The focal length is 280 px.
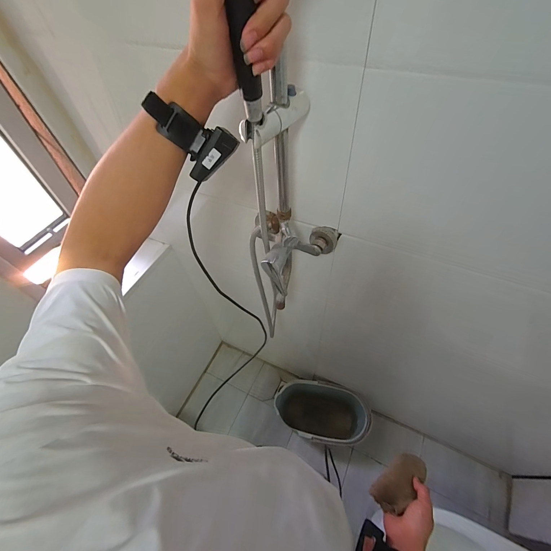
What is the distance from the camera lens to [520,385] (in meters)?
1.279

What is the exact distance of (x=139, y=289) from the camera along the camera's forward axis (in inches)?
38.66

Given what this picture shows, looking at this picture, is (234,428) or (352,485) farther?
(234,428)

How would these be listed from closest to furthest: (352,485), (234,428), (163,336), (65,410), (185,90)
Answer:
(65,410)
(185,90)
(163,336)
(352,485)
(234,428)

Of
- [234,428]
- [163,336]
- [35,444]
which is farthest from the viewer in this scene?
[234,428]

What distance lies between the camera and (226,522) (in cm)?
24.6

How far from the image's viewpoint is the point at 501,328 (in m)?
1.390

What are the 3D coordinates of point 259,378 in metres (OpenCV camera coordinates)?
(-0.093, 0.608, 1.641)

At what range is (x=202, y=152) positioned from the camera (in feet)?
1.102

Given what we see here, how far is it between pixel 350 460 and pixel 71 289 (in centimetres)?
157.3

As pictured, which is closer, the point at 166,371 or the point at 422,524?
the point at 422,524

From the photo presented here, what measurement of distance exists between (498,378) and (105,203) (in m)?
1.787

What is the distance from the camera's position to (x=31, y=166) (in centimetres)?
82.8

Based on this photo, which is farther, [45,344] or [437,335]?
[437,335]

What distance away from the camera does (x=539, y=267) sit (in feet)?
4.165

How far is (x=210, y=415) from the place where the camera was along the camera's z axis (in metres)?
1.561

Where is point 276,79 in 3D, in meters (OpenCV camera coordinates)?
(0.001, -0.250, 0.354)

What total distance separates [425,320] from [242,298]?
117.7 centimetres

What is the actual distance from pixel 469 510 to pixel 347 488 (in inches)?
20.92

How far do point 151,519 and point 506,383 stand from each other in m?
1.695

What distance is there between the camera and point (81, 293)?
0.918 ft

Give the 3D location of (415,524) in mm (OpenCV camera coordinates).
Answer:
(250, 443, 494)

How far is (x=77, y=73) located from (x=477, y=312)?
1.900m
